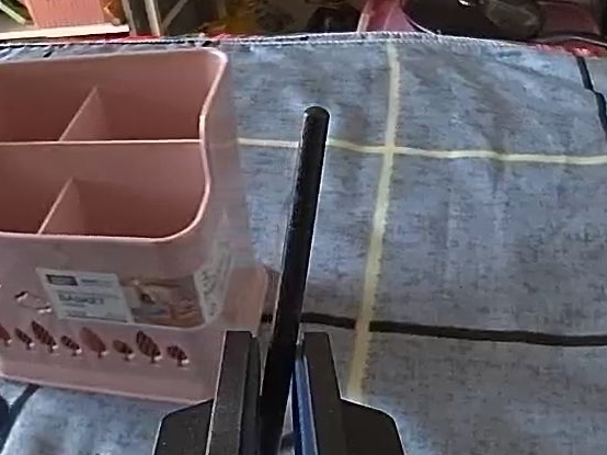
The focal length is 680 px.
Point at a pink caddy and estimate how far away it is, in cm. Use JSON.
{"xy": [81, 206], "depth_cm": 31.0}
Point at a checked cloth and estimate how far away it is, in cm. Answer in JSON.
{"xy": [547, 239], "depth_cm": 36.5}
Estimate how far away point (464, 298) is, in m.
0.34
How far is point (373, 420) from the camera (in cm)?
9.7
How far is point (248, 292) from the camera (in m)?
0.35
